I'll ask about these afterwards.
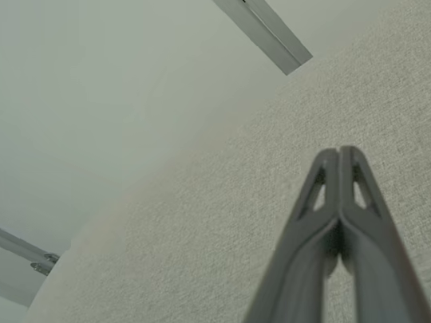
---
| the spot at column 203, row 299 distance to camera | 0.299 meters |
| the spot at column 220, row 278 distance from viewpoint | 0.297 meters |
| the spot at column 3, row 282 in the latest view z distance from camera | 1.179 meters |
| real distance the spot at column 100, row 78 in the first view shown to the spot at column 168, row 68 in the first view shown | 0.150 meters |
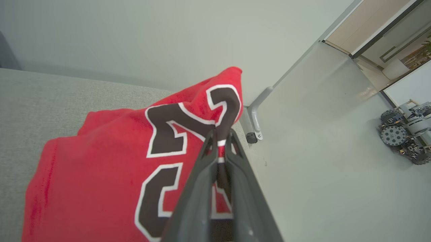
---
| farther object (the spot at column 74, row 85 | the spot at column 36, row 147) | the spot at column 74, row 85 |
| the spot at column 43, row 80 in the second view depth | 0.251 meters |
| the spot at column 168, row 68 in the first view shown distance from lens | 0.846 meters |
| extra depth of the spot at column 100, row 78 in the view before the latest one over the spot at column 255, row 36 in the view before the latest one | 0.145 meters |
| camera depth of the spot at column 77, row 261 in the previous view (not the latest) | 0.595 meters |
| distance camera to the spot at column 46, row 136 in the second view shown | 0.207 meters |
